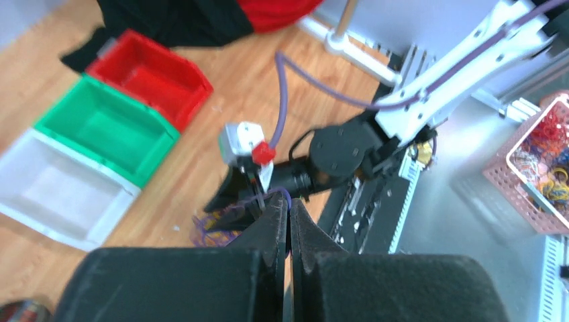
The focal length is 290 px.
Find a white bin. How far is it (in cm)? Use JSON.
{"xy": [66, 196], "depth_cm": 49.3}
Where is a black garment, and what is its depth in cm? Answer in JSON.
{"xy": [180, 23], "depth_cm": 64.5}
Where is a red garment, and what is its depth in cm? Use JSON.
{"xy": [271, 13], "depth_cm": 62.4}
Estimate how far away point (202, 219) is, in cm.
52.6
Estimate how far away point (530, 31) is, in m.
0.27
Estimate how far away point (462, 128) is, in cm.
73.1
